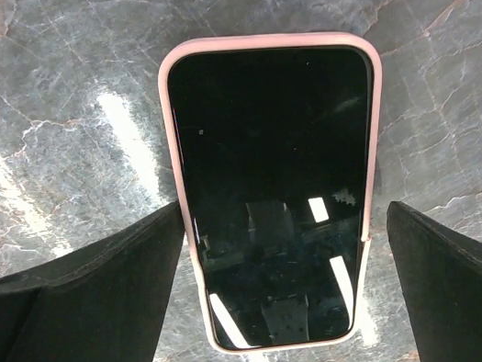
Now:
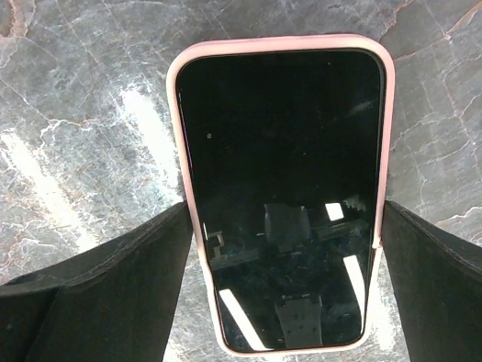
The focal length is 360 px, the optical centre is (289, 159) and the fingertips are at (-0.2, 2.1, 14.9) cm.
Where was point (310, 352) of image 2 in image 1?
[300, 347]
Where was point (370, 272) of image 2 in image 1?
[359, 265]
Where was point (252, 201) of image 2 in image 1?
[242, 199]
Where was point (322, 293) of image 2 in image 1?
[311, 289]
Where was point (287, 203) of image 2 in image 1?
[278, 199]
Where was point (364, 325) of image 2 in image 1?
[352, 319]
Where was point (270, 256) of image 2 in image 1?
[256, 258]
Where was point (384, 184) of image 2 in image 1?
[372, 178]
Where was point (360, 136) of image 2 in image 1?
[348, 131]
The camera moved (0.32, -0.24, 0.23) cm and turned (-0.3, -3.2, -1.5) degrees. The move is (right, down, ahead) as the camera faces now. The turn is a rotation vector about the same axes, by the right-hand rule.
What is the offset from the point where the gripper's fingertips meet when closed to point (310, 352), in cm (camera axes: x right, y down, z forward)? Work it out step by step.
Same point in image 1: (300, 347)
Lens distortion: small
Without the rotation = (300, 347) rotated by (0.3, 3.2, 1.5) degrees = (315, 346)
Parallax in y = 346 − 352 = -6 px, too small to triangulate
Estimated depth ≈ 17.9 cm
Right of the camera = (x − centre x) × depth ÷ focal length = (310 − 289) × 17.9 ÷ 360 = 1.0 cm
Down from the camera = (y − centre y) × depth ÷ focal length = (352 − 159) × 17.9 ÷ 360 = 9.6 cm
Offset = (right, down, depth) − fingertips = (1.0, 9.6, 17.9) − (-0.2, 2.1, 14.9) = (1.2, 7.5, 3.0) cm
Between the fingers? no
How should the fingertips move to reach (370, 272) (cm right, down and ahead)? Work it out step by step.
Same point in image 1: (359, 265)
Lens distortion: small
Without the rotation = (359, 265) rotated by (0.3, 3.2, 1.5) degrees = (377, 266)
Parallax in x = 377 − 370 = 7 px, too small to triangulate
Estimated depth ≈ 15.8 cm
Right of the camera = (x − centre x) × depth ÷ focal length = (370 − 289) × 15.8 ÷ 360 = 3.6 cm
Down from the camera = (y − centre y) × depth ÷ focal length = (272 − 159) × 15.8 ÷ 360 = 5.0 cm
Offset = (right, down, depth) − fingertips = (3.6, 5.0, 15.8) − (-0.2, 2.1, 14.9) = (3.8, 2.9, 0.9) cm
Between the fingers? no
